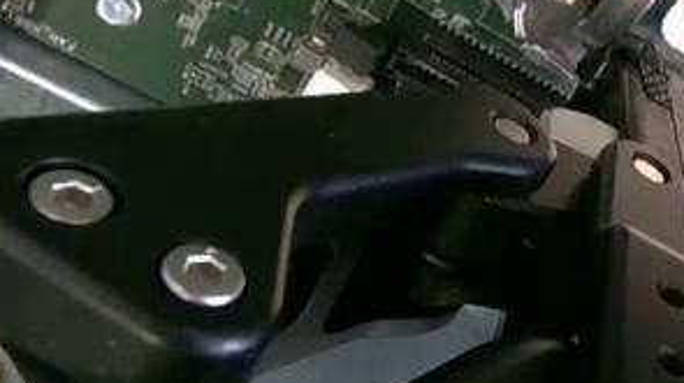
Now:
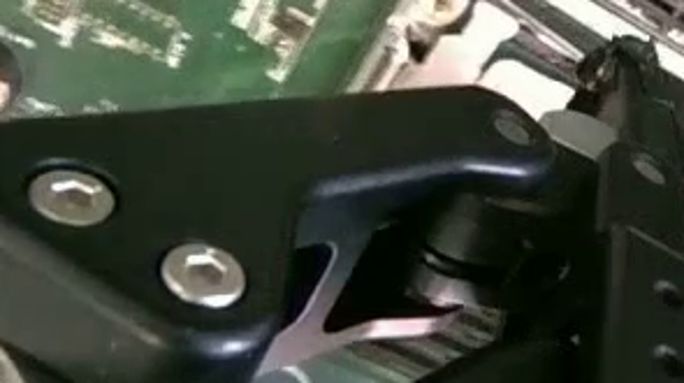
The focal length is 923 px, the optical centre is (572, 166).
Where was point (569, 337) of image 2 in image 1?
on the gripper
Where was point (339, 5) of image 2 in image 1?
out of view
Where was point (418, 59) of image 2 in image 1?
out of view
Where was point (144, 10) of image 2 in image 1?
out of view
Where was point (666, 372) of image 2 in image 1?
on the gripper
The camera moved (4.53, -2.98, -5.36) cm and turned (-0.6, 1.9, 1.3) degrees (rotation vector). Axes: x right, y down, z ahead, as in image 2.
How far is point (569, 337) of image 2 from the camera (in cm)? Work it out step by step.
In image 1: it moves with the camera, so can't triangulate
Depth by eye ≈ 9.3 cm
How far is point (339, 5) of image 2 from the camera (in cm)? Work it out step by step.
In image 1: out of view, so can't triangulate
Depth by eye ≈ 19.2 cm
